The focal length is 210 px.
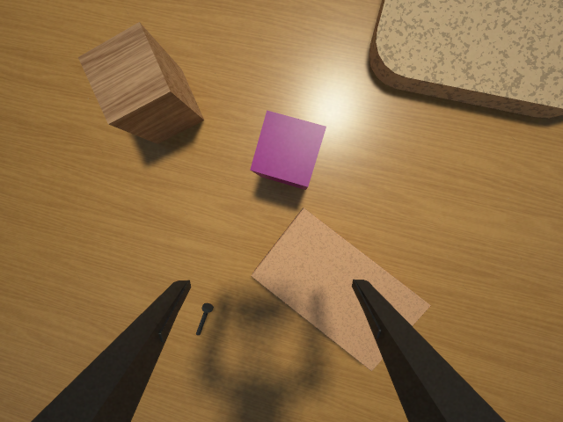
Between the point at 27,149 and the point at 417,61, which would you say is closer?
the point at 417,61

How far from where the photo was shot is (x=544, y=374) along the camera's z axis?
0.673 ft

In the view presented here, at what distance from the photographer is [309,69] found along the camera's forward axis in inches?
8.21

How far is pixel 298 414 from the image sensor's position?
229 millimetres

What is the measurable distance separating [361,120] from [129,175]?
0.257 m

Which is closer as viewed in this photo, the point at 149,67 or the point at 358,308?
the point at 149,67

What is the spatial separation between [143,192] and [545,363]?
453 millimetres

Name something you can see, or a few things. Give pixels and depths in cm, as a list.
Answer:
- box (325,285): 19.7 cm
- cube (288,149): 16.6 cm
- bolt (207,309): 22.0 cm

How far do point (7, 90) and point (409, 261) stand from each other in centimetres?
48.8

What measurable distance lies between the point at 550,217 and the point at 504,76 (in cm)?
14.2

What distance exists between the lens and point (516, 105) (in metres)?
0.184

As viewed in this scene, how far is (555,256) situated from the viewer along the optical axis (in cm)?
19.9

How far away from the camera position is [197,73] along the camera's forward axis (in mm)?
218

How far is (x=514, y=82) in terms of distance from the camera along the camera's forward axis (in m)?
0.191

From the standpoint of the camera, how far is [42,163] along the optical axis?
239 millimetres

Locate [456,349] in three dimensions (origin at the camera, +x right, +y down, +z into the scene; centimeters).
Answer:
(17.9, 14.2, 21.1)

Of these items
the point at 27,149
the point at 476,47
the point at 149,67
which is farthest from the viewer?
the point at 27,149

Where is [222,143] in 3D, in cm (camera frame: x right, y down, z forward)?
(-6.4, -7.2, 22.0)
